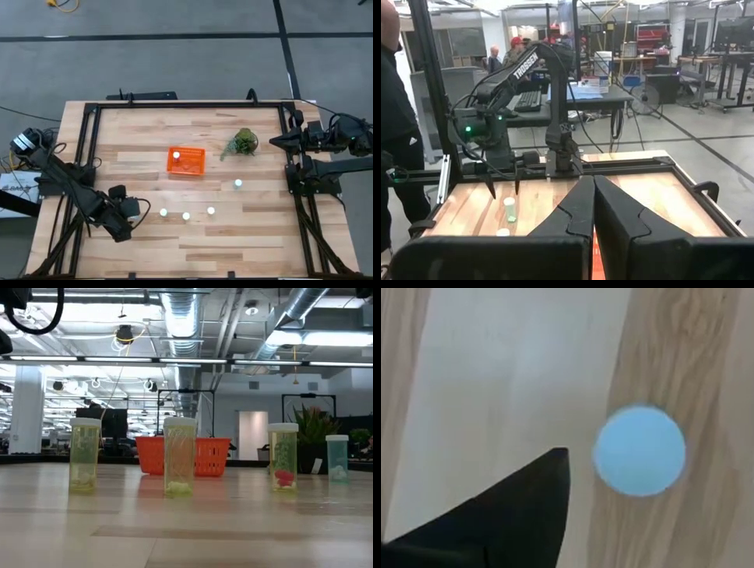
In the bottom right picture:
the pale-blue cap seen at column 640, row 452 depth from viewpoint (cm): 12.3
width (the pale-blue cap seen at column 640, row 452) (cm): 2.7
